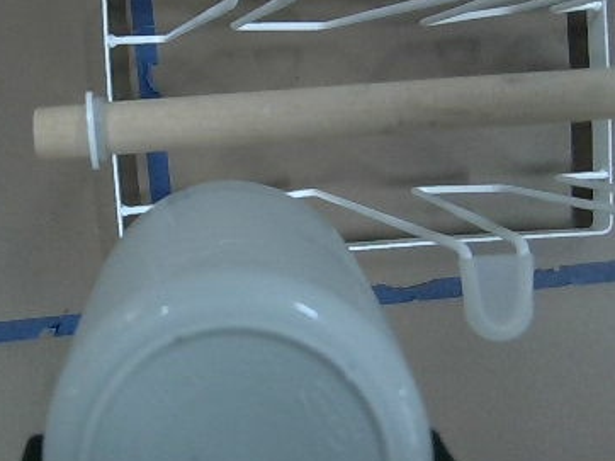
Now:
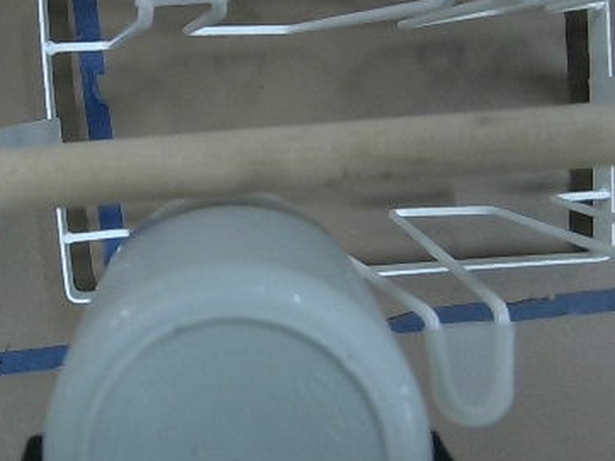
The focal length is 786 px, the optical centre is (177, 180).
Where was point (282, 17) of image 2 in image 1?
[317, 16]
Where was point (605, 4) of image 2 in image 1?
[602, 4]
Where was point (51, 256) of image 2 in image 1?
[109, 227]
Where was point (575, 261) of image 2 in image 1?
[577, 234]
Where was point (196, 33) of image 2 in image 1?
[242, 28]
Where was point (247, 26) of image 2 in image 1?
[287, 22]
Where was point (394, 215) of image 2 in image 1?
[418, 191]
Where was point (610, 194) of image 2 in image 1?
[608, 173]
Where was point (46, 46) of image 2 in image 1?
[108, 39]
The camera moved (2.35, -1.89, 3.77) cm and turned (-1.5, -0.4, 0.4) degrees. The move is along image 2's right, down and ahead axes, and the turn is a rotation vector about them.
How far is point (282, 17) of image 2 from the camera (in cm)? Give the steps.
Same point in image 1: (317, 16)
Lens distortion: small
Without the rotation = (317, 16) rotated by (1.5, 0.4, -0.4) degrees = (322, -7)
Parallax in x = 322 - 282 = 40 px
Pixels from centre = 322 - 177 = 145 px
Depth = (focal length * move right - pixels from centre * move ahead) / parallax = (786 * 2.35 - 145 * 3.77) / 40 = (1847.1 - 546.65) / 40 = 1300.45 / 40 = 32.5 cm
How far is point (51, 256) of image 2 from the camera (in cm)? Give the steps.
Same point in image 1: (109, 227)
Lens distortion: small
Without the rotation = (109, 227) rotated by (1.5, 0.4, -0.4) degrees = (115, 207)
Parallax in x = 115 - 51 = 64 px
Pixels from centre = 115 - 177 = -62 px
Depth = (focal length * move right - pixels from centre * move ahead) / parallax = (786 * 2.35 - (-62) * 3.77) / 64 = (1847.1 - (-233.74)) / 64 = 2080.84 / 64 = 32.5 cm
